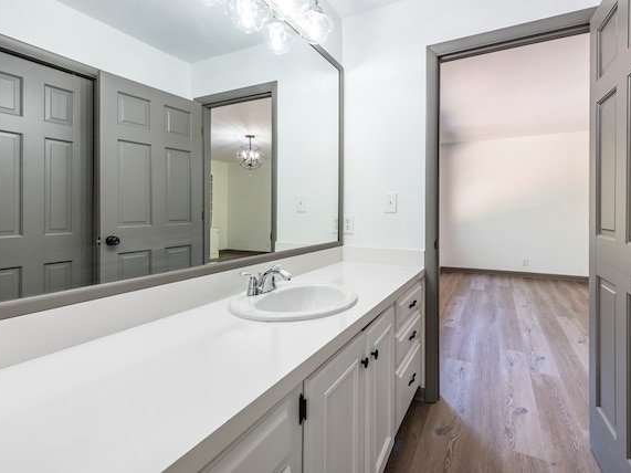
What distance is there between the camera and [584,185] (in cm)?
491

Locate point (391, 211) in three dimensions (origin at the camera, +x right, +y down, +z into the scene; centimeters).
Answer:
(45, -15, 197)

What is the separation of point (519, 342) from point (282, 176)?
247 centimetres

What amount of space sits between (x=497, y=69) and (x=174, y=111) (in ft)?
9.86

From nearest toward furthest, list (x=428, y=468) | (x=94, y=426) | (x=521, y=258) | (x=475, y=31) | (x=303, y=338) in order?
(x=94, y=426)
(x=303, y=338)
(x=428, y=468)
(x=475, y=31)
(x=521, y=258)

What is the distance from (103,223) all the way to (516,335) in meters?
3.23

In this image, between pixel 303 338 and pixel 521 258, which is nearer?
pixel 303 338

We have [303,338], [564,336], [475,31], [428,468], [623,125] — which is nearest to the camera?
[303,338]

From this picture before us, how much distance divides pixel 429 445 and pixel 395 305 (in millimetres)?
745

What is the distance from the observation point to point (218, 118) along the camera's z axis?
1.29 meters

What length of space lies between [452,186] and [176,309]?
574cm

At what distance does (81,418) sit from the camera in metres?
0.51

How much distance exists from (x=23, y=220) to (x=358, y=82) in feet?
6.00

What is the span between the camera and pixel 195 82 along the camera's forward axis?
1.18 m

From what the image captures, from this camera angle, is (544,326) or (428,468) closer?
(428,468)

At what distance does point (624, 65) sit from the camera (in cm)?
114

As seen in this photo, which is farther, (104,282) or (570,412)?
(570,412)

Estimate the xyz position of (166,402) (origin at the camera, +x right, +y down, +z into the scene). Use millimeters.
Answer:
(-240, 268, 545)

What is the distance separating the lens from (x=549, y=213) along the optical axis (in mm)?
5187

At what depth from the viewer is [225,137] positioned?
135 cm

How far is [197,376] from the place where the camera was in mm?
631

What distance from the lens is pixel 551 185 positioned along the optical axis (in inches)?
203

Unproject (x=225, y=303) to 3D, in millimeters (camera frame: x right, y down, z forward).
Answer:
(-308, 230, 1167)
